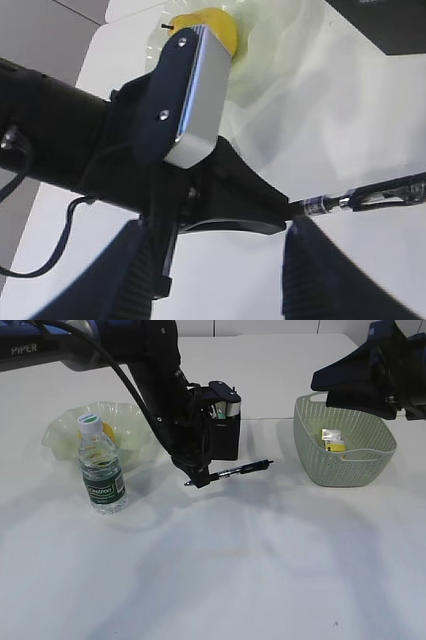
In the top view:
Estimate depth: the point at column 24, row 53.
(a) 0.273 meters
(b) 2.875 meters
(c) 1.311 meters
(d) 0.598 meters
c

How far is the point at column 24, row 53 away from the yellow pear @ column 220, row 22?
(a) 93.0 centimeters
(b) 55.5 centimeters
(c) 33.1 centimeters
a

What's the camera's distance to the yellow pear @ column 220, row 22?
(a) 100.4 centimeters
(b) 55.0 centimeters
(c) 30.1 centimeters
b

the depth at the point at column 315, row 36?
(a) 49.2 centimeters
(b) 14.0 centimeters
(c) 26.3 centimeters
a

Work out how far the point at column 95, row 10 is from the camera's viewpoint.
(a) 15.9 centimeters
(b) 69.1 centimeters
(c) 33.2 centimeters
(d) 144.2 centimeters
d

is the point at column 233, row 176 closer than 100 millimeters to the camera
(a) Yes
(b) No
b

